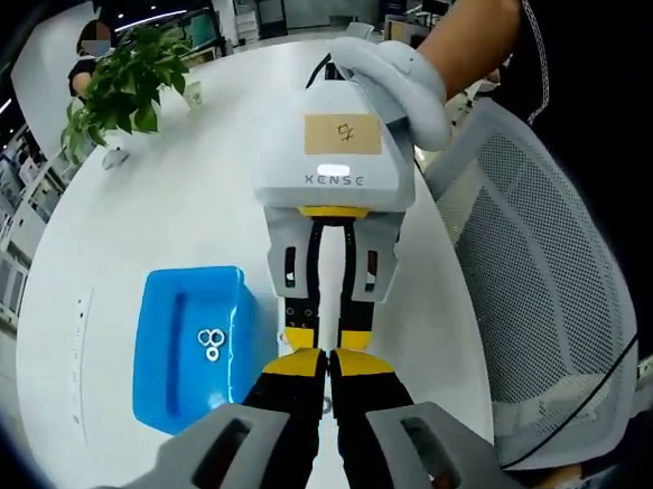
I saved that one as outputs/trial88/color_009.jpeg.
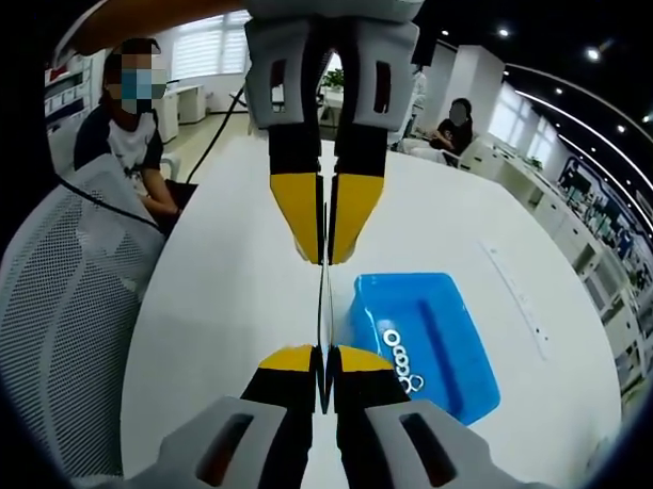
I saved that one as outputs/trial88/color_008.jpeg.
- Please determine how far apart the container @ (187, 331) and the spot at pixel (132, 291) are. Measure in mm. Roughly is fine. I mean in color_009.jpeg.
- 129 millimetres
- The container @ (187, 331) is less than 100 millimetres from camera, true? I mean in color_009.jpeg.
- no
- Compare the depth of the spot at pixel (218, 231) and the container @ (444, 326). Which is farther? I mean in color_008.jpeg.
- the spot at pixel (218, 231)
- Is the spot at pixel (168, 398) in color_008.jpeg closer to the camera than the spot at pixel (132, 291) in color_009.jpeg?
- yes
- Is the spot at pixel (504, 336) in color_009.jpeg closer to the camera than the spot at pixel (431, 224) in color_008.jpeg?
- yes
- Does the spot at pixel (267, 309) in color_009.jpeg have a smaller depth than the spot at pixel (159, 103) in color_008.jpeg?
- yes
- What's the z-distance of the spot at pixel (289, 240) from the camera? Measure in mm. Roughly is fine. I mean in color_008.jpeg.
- 312 millimetres
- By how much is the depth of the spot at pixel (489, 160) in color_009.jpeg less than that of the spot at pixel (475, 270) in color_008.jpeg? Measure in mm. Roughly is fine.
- 94 millimetres
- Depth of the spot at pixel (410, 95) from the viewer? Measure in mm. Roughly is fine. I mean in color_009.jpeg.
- 69 millimetres
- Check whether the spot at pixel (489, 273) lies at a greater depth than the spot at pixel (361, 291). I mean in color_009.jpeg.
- yes
